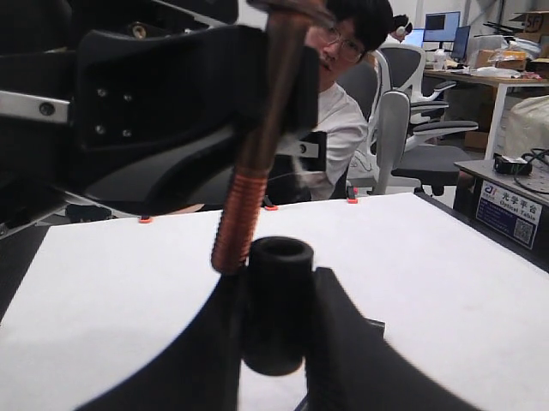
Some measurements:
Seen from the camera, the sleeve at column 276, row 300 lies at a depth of 10.2cm.
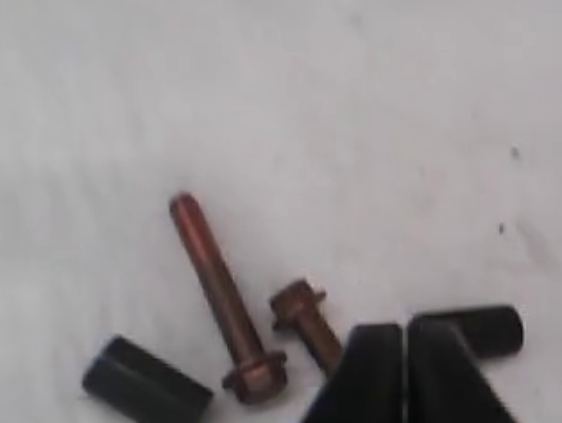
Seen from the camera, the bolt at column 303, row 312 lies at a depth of 27.7cm.
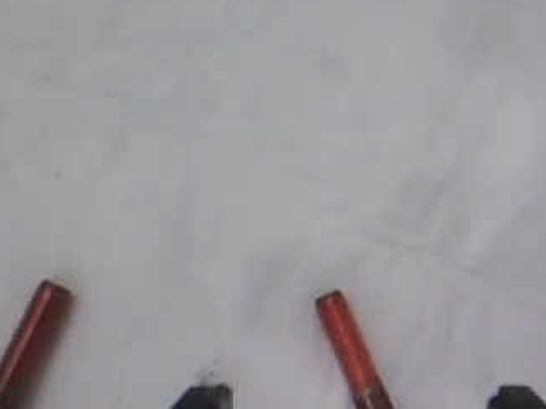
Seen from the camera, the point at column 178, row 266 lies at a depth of 23.9cm.
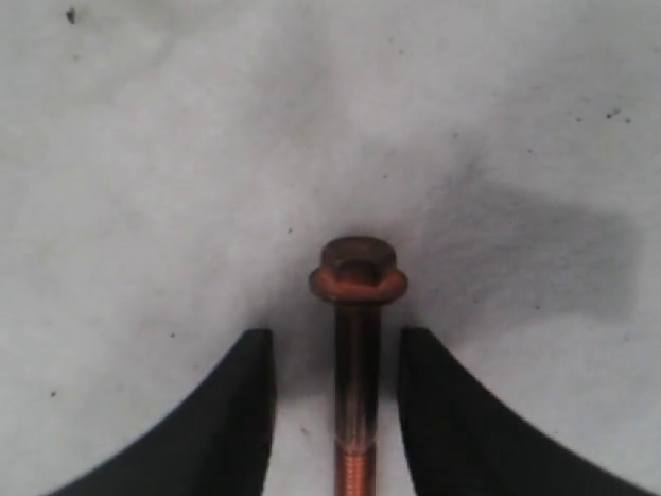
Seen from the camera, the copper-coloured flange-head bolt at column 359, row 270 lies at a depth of 10.3cm.
